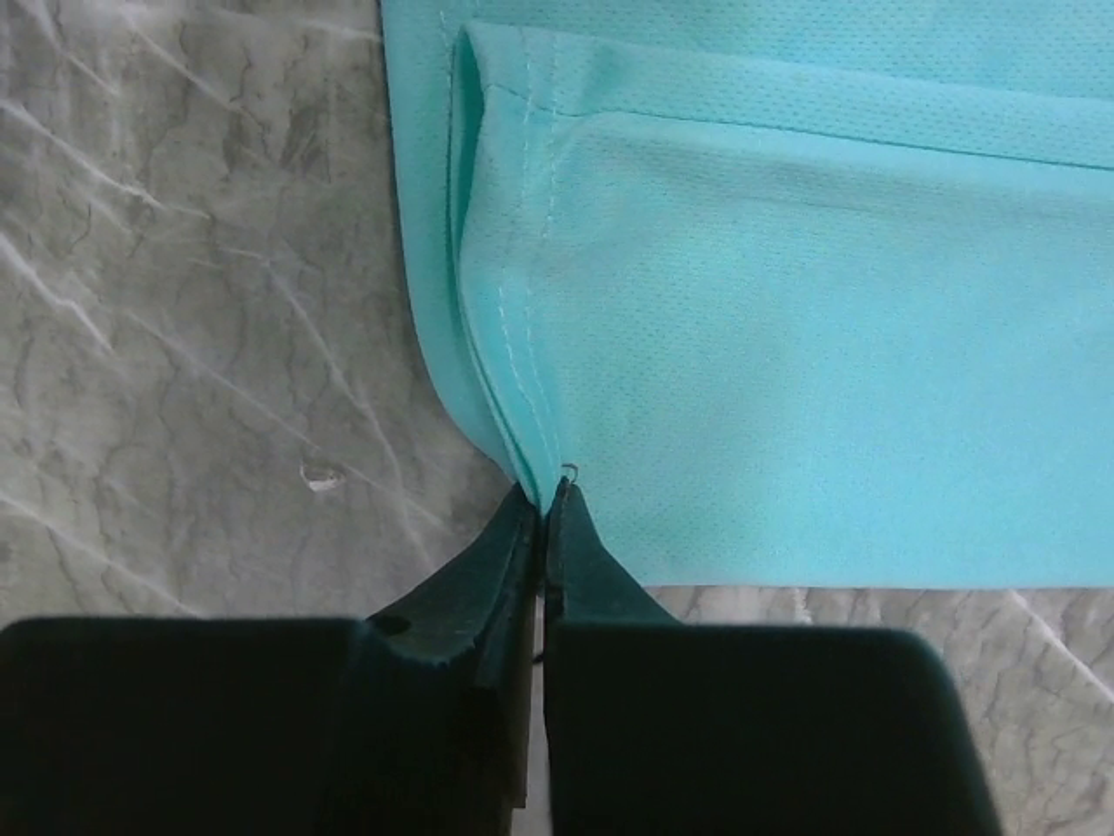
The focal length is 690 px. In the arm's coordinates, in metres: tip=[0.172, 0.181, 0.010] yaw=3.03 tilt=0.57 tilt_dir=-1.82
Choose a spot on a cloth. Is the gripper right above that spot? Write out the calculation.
Cloth: pixel (759, 262)
Going straight down, the gripper lands at: (545, 494)
Gap right in the image: about 0.044 m
Gap up in the image: about 0.050 m
Image right, in the arm's axes = (cos(yaw), sin(yaw)) = (cos(3.03), sin(3.03)) = (-0.994, 0.111)
Image up, in the arm's axes = (-sin(yaw), cos(yaw)) = (-0.111, -0.994)
Move = gap right * image right + gap up * image up = 0.044 * (-0.994, 0.111) + 0.050 * (-0.111, -0.994) = (-0.049, -0.045) m
New position = tip + move = (0.172, 0.181) + (-0.049, -0.045) = (0.123, 0.136) m
Distance to move = sqrt((-0.049)^2 + (-0.045)^2) = 0.067 m
Lined up (within 0.02 m)? 0.067 >= 0.02, so no
